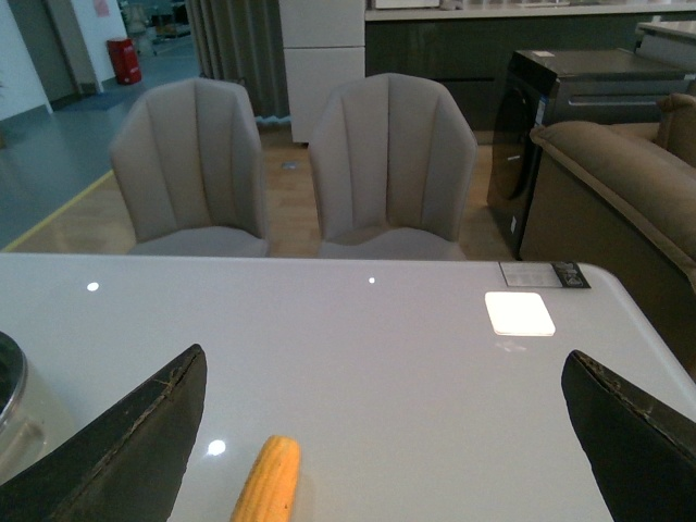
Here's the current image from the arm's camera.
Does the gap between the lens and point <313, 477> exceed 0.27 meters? yes
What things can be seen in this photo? A white table, an ear of corn, a white square item, part of a round shiny container, two grey chairs, a brown sofa, a black front-loading machine, a curtain, cabinets and a red bin-like object are in view.
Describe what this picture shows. Two dark gripper fingers reach over a glossy white table with an ear of corn on it, with two padded grey chairs on the far side and a room with a brown sofa and cabinets behind.
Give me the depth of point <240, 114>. around 1.160 meters
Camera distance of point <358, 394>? around 0.534 meters
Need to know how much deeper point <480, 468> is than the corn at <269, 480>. around 0.069 meters
